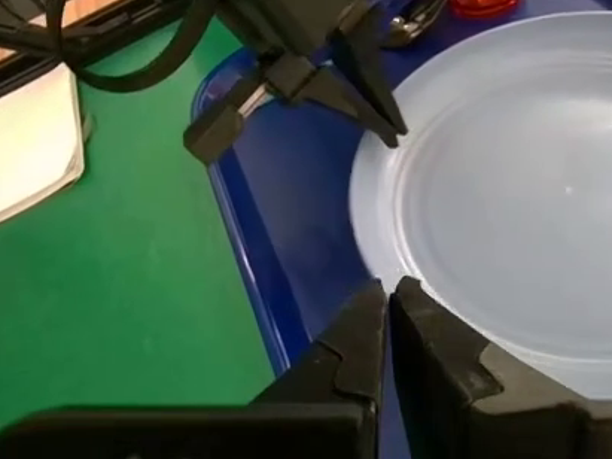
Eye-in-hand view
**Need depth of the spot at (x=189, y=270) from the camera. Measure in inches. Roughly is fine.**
Seen from the camera, the spot at (x=189, y=270) lies at a depth of 14 in.

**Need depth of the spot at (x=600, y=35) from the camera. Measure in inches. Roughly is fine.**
Seen from the camera, the spot at (x=600, y=35) lies at a depth of 11 in.

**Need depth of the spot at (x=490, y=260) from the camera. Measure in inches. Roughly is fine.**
Seen from the camera, the spot at (x=490, y=260) lies at a depth of 10 in.

